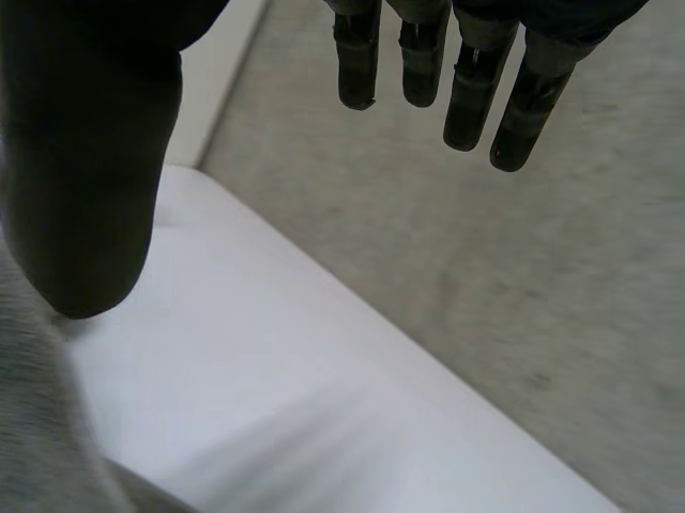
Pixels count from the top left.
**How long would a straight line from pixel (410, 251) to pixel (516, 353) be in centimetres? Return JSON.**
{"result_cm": 21.8}

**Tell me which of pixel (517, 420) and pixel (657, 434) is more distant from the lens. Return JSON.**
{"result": "pixel (517, 420)"}

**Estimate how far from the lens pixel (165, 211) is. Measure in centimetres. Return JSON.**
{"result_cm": 65.9}

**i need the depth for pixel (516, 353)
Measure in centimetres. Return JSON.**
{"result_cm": 60.4}

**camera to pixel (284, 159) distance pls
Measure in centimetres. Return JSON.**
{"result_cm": 81.6}

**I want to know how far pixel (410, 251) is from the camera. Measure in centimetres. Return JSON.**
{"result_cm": 68.6}

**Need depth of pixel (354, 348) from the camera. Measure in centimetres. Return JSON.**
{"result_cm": 57.4}

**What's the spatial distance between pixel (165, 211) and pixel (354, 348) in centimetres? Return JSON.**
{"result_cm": 36.3}

